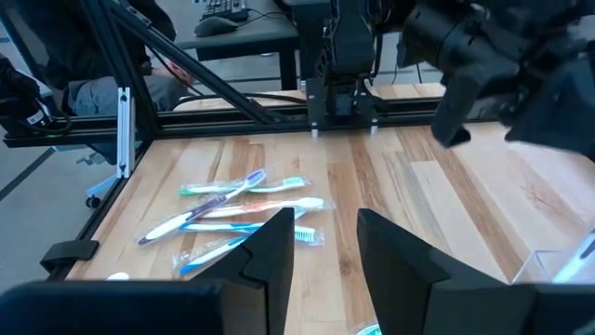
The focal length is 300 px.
Question: How far apart are the fingertips and the toothbrush seen at column 255, row 178?
(A) 7.9in (B) 12.9in
Answer: (B) 12.9in

